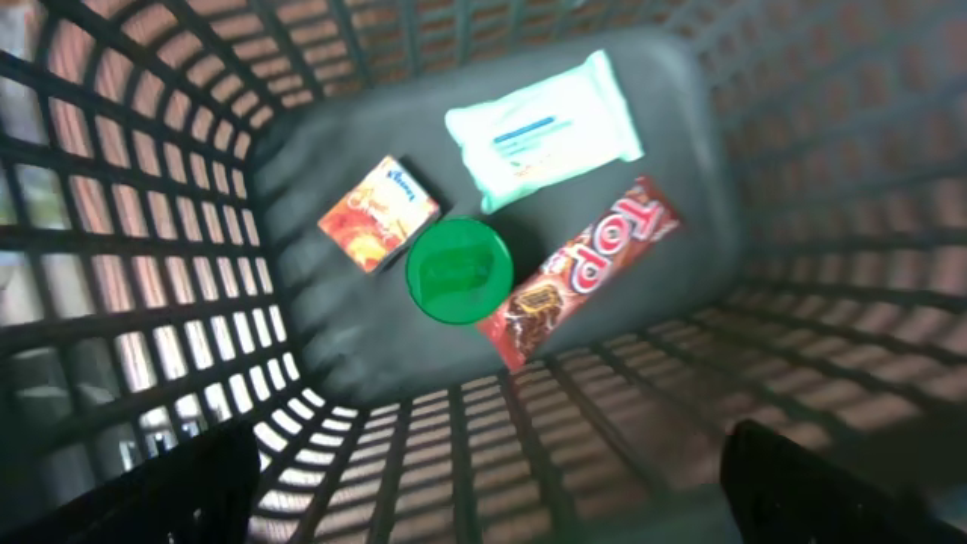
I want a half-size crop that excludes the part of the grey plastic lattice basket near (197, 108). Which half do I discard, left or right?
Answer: left
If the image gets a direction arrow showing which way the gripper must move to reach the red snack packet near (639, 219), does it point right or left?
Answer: right
